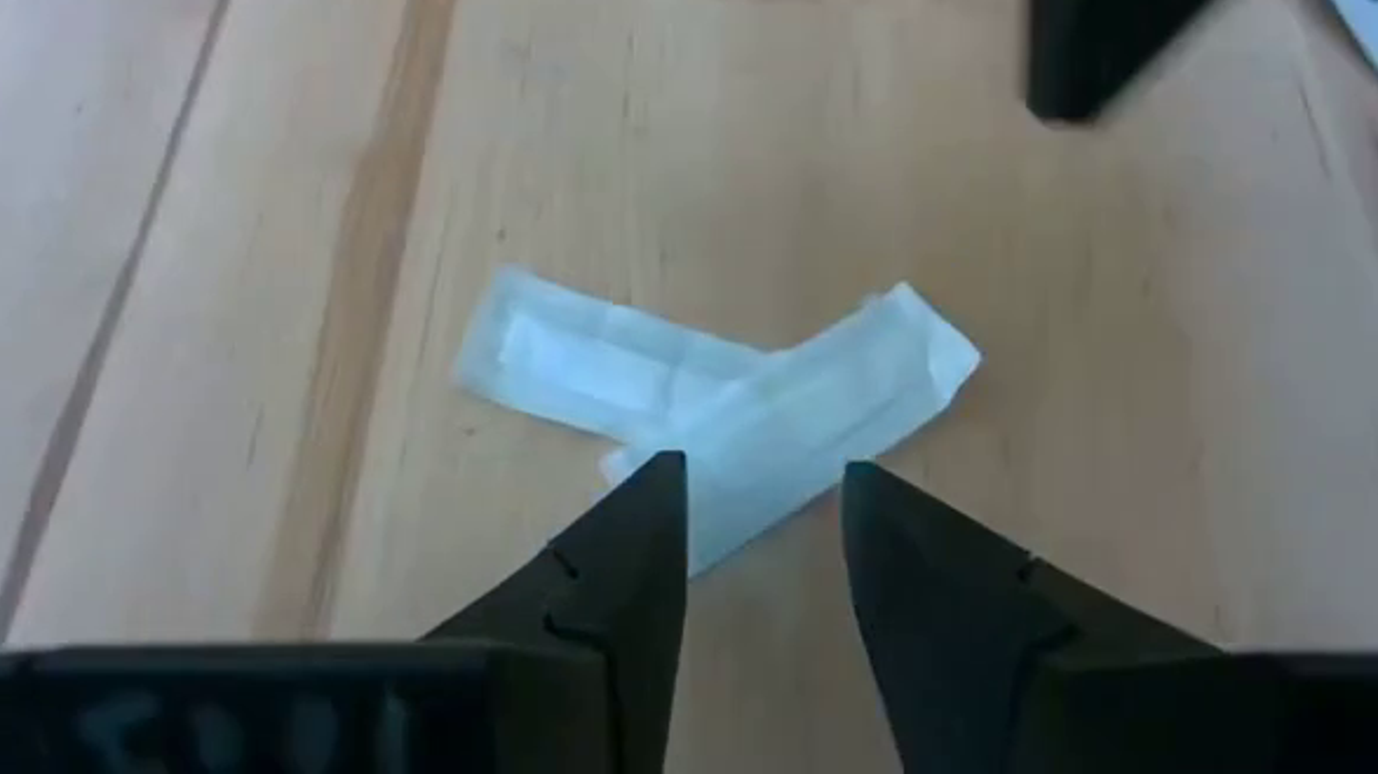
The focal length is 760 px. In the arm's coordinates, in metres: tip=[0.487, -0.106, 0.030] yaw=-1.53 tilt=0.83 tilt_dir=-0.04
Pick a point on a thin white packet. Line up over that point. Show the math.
Thin white packet: at (832, 402)
Spot straight below the gripper: (757, 505)
Error right in the image ≈ 0.013 m
Error up in the image ≈ 0.016 m
Image right, in the arm's axes = (cos(yaw), sin(yaw)) = (cos(-1.53), sin(-1.53)) = (0.041, -0.999)
Image up, in the arm's axes = (-sin(yaw), cos(yaw)) = (0.999, 0.041)
Move = error right · image right + error up · image up = 0.013 · (0.041, -0.999) + 0.016 · (0.999, 0.041) = (0.017, -0.012) m
New position = tip + move = (0.487, -0.106) + (0.017, -0.012) = (0.504, -0.118) m
Length of the move = √(0.017² + (-0.012)²) = 0.021 m
Lined up before moving (within 0.02 m)? 0.021 ≥ 0.02, so no
